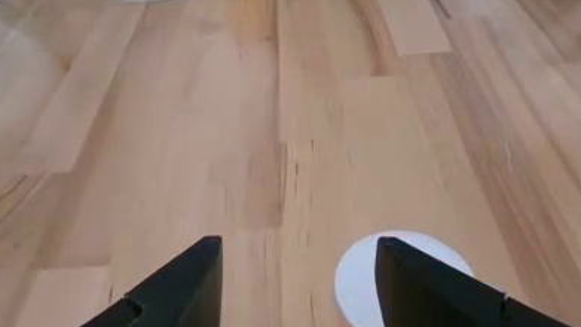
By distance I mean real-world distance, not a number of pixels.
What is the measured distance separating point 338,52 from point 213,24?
0.430ft

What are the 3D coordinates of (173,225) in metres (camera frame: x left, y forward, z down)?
(0.067, 0.270, 0.035)

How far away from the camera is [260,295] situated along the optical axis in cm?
23.4

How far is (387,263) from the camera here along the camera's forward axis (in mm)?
100

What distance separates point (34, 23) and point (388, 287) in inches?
20.34

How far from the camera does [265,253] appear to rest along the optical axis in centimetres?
25.2

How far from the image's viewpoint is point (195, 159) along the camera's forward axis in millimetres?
309

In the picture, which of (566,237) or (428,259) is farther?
(566,237)

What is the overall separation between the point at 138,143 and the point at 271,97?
10.0cm

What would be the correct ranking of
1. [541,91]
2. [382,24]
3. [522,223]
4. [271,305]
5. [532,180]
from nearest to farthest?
[271,305] → [522,223] → [532,180] → [541,91] → [382,24]

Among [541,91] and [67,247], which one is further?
[541,91]

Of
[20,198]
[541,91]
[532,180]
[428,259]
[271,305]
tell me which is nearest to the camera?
[428,259]

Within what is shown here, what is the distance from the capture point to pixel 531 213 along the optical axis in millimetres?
258

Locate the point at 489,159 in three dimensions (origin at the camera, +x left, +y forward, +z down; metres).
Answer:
(-0.116, 0.289, -0.002)

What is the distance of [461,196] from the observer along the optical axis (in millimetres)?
269

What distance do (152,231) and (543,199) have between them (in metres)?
0.213

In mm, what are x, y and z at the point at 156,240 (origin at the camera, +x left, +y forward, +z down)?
(74, 263, 42)

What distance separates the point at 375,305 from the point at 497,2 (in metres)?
0.364

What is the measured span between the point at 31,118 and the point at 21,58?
11.0 cm

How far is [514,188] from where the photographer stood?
27.2 centimetres

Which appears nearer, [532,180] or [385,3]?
[532,180]

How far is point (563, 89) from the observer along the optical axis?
331 mm

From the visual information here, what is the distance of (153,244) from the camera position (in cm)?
26.1
